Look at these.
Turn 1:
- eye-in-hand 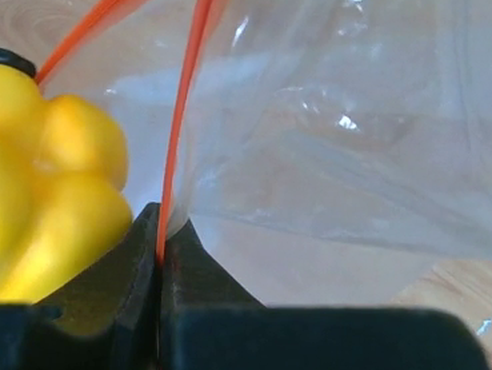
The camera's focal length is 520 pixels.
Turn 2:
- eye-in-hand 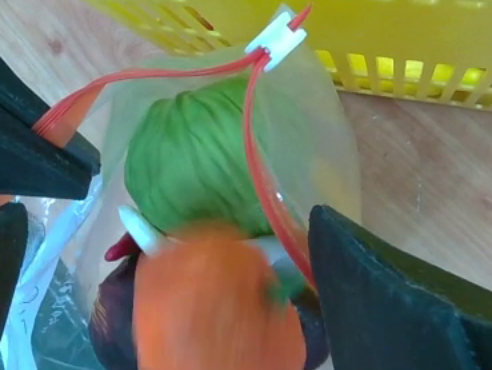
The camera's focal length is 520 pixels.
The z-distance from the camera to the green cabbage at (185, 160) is 232 millimetres.
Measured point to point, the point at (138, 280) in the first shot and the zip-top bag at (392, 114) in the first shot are 272 millimetres apart.
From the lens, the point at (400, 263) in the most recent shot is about 104 millimetres away.
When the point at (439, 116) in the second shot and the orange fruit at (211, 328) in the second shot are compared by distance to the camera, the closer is the orange fruit at (211, 328) in the second shot.
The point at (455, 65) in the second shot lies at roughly 274 millimetres from the camera.
